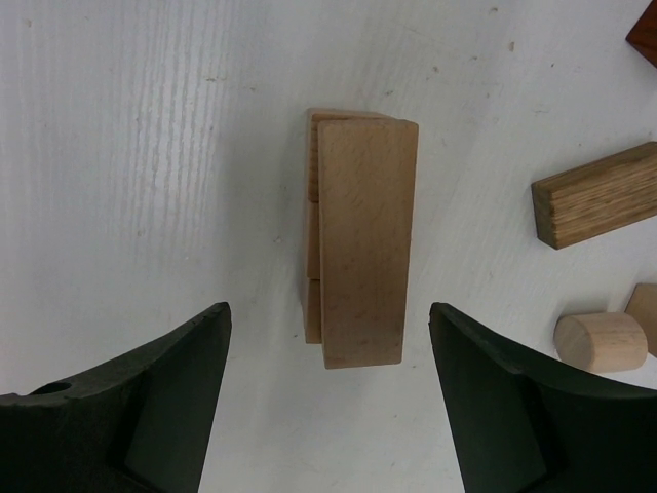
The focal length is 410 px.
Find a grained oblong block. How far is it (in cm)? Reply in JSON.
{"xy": [368, 156], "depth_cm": 12.3}
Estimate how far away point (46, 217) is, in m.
0.159
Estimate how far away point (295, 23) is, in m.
0.146
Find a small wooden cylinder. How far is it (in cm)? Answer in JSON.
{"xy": [598, 343], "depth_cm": 19.0}
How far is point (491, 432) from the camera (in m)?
0.091
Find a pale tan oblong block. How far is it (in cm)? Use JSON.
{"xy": [642, 307], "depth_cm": 20.8}
